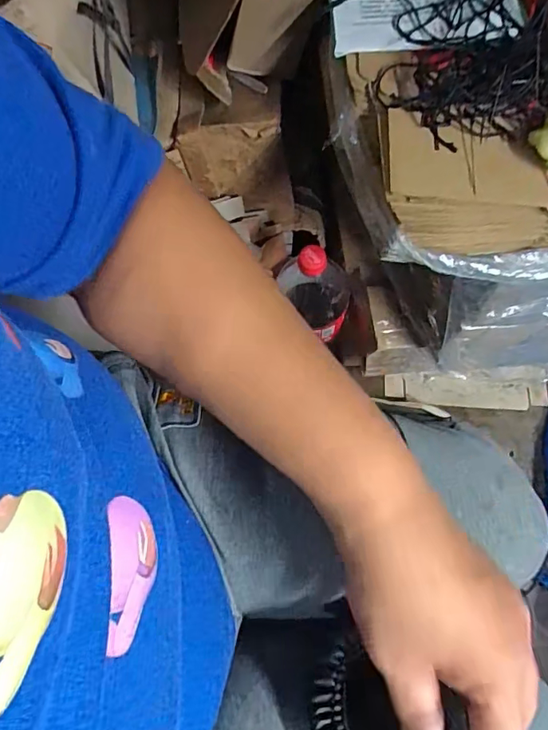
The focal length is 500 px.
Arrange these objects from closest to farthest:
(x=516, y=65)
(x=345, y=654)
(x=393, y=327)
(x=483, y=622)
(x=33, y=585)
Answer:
(x=33, y=585) → (x=483, y=622) → (x=345, y=654) → (x=516, y=65) → (x=393, y=327)

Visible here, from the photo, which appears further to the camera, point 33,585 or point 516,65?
point 516,65

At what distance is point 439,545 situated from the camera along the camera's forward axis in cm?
21.8

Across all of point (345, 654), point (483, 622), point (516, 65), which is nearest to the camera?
point (483, 622)

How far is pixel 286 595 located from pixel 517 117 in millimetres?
399

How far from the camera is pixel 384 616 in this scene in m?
0.214

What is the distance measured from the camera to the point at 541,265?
1.270ft

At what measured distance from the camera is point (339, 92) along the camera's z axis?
1.385 feet

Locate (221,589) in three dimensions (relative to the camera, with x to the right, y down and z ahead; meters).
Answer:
(-0.029, 0.124, 0.289)

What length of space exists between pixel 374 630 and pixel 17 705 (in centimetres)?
13.8

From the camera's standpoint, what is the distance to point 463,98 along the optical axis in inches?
14.82

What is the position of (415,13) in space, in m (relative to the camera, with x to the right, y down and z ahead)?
(0.119, -0.295, 0.401)

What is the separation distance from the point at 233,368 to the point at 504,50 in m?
0.349

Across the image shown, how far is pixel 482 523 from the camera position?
305mm

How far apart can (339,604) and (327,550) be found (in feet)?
0.154

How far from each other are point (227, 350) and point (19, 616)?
0.397 ft

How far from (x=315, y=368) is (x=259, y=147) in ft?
1.222

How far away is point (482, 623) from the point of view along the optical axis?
20.4 centimetres

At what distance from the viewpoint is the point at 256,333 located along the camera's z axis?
0.227 m

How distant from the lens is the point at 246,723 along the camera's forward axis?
28.1 cm

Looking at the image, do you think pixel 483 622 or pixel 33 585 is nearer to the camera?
pixel 33 585

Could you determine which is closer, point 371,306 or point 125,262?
point 125,262

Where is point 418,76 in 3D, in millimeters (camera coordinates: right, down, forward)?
(116, -232, 387)
